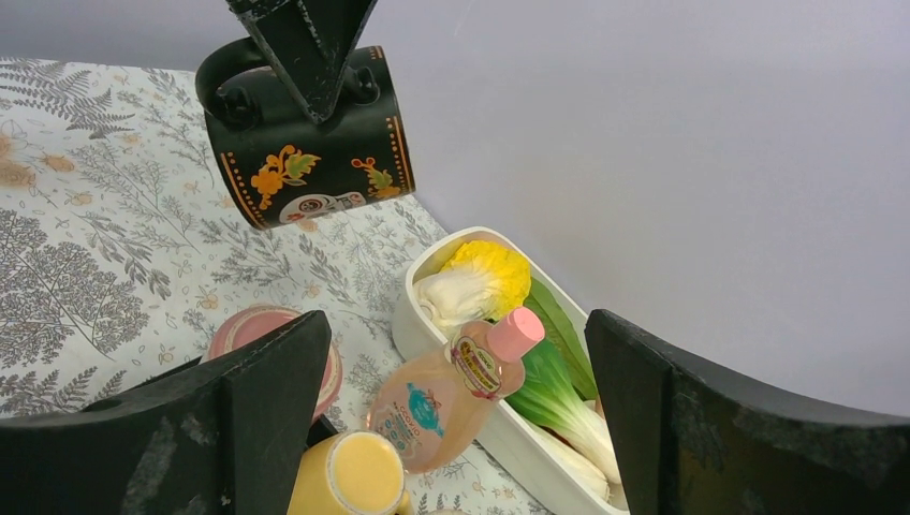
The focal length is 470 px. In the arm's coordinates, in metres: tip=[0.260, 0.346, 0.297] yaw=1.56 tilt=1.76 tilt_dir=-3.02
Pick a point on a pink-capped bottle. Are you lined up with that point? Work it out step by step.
Pink-capped bottle: pixel (440, 394)
Where the gripper would land if lowered vertically: below the image
Error right in the image ≈ 0.093 m
Error up in the image ≈ 0.117 m
Image right, in the arm's axes = (cos(yaw), sin(yaw)) = (cos(1.56), sin(1.56)) = (0.011, 1.000)
Image up, in the arm's axes = (-sin(yaw), cos(yaw)) = (-1.000, 0.011)
Move = error right · image right + error up · image up = 0.093 · (0.011, 1.000) + 0.117 · (-1.000, 0.011) = (-0.116, 0.094) m
New position = tip + move = (0.260, 0.346) + (-0.116, 0.094) = (0.144, 0.440) m
Length of the move = √((-0.116)² + 0.094²) = 0.149 m
Lined up (within 0.02 m)? 0.149 ≥ 0.02, so no
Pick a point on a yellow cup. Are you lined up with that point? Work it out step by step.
Yellow cup: pixel (349, 483)
Where the gripper would land if lowered vertically: below the image
Error right in the image ≈ 0.039 m
Error up in the image ≈ 0.035 m
Image right, in the arm's axes = (cos(yaw), sin(yaw)) = (cos(1.56), sin(1.56)) = (0.011, 1.000)
Image up, in the arm's axes = (-sin(yaw), cos(yaw)) = (-1.000, 0.011)
Move = error right · image right + error up · image up = 0.039 · (0.011, 1.000) + 0.035 · (-1.000, 0.011) = (-0.035, 0.039) m
New position = tip + move = (0.260, 0.346) + (-0.035, 0.039) = (0.225, 0.385) m
Length of the move = √((-0.035)² + 0.039²) = 0.052 m
Lined up (within 0.02 m)? 0.052 ≥ 0.02, so no
